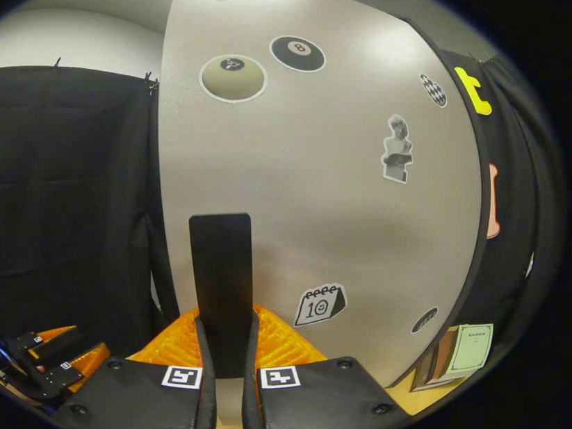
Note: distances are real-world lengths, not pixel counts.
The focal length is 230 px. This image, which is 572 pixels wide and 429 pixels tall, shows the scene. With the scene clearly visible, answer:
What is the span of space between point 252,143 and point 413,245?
0.550 ft

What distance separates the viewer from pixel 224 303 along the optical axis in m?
0.106

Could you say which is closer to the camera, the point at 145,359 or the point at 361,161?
the point at 145,359

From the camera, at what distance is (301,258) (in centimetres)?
15.5

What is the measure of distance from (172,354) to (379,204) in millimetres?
174

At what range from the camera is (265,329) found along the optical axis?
4.17 inches

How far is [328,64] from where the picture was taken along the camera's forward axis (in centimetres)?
15.0

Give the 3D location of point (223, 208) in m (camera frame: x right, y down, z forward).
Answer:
(-0.039, -0.005, 0.137)

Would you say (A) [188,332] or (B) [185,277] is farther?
(B) [185,277]

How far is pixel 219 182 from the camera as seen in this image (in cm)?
13.6

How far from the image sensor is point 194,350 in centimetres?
7.9

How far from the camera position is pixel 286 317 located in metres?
0.156

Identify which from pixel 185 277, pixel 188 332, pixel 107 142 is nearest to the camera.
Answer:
pixel 188 332

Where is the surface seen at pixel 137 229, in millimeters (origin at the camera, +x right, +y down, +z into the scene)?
(-337, 40, 426)

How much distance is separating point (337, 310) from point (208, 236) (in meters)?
0.133

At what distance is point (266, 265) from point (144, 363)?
0.104m

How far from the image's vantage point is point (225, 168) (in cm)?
13.6

